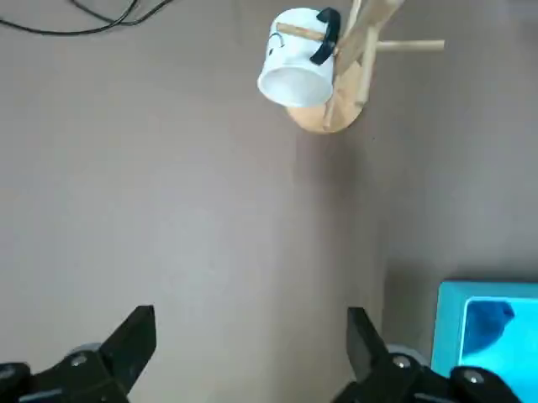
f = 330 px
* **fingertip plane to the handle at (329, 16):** 234 millimetres
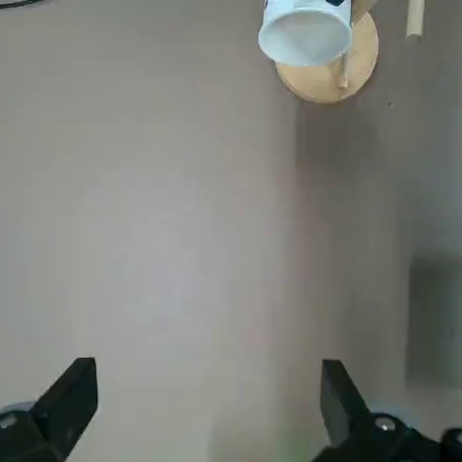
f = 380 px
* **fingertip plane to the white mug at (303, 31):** 237 millimetres
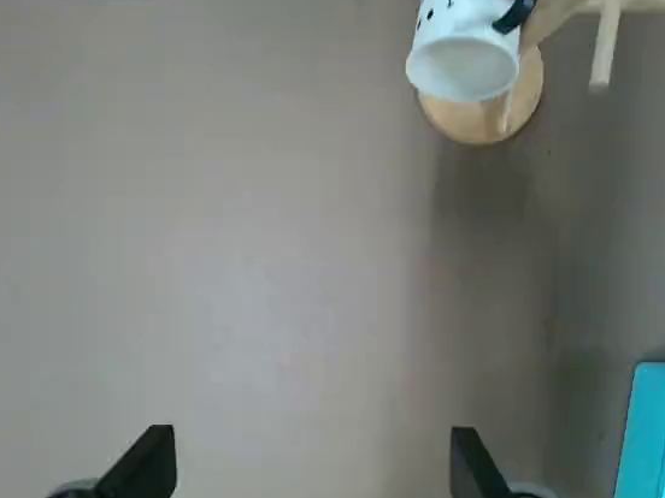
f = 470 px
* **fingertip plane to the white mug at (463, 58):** 239 millimetres
